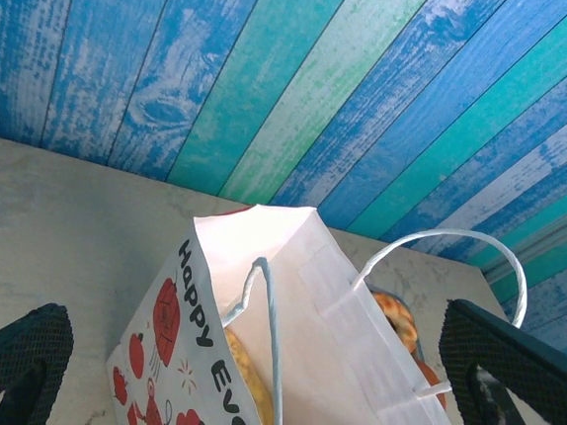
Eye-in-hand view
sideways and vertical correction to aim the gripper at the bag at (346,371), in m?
right by 0.069 meters and down by 0.180 meters
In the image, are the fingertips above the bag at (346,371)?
yes
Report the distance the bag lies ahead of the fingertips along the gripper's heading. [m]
0.124 meters
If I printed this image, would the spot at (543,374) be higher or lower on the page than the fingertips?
lower
